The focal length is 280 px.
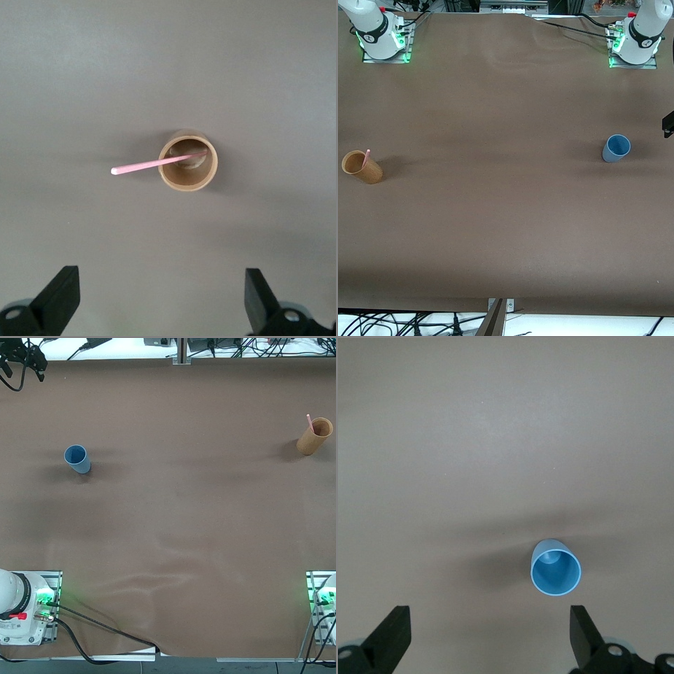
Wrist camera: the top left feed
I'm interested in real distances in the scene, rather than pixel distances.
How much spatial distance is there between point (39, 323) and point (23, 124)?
0.482 meters

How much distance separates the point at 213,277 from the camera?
1.845 ft

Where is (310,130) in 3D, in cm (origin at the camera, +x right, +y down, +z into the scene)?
(25.5, -6.8, 49.0)

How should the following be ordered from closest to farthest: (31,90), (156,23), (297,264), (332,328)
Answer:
(332,328)
(156,23)
(31,90)
(297,264)

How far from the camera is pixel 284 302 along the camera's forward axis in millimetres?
560

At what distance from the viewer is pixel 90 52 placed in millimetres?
491

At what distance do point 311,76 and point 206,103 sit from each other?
18.6 cm

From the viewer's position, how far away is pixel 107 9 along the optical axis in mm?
475

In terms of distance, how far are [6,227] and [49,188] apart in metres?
0.124

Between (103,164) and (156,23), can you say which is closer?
(156,23)

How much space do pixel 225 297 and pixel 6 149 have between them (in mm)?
516

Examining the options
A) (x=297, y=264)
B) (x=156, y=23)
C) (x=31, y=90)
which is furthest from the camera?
(x=297, y=264)

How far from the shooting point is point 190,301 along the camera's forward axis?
0.577m

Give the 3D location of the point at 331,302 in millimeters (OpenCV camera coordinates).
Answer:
(337, 277, 557)

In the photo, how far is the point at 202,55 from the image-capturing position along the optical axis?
0.478 metres

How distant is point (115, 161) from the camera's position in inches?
20.73

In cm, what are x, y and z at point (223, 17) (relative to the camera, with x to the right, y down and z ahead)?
(9.2, -25.1, 46.4)

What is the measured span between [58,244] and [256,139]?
1.424 ft

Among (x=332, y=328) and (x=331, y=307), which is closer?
(x=332, y=328)

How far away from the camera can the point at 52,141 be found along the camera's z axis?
528mm

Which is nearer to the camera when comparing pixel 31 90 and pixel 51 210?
pixel 31 90

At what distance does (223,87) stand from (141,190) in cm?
23.9

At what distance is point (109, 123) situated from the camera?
51.3cm
